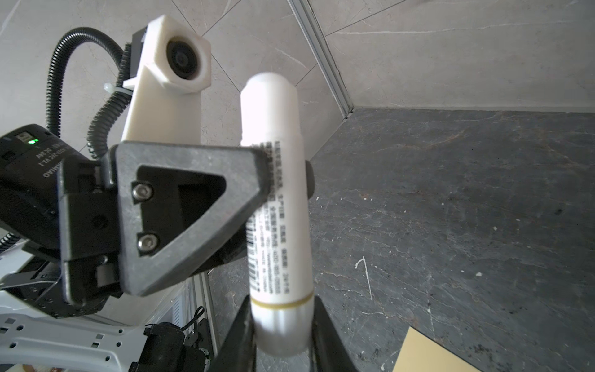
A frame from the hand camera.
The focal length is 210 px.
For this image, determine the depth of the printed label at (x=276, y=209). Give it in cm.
~7.1 cm.
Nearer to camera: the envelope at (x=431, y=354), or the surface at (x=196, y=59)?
The surface at (x=196, y=59).
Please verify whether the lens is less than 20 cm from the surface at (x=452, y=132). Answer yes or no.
No.
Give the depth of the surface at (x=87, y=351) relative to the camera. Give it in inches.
~12.0 in.
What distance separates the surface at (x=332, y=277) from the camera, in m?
~0.392 m.
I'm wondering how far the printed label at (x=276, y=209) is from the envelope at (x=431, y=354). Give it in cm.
~31.8 cm.
